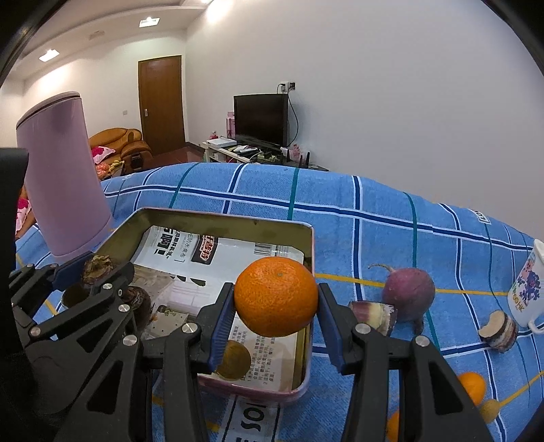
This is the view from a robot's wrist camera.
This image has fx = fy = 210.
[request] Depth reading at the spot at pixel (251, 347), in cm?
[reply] 14.1
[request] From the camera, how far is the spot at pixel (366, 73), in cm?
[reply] 90.9
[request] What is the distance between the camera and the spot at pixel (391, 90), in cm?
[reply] 85.0
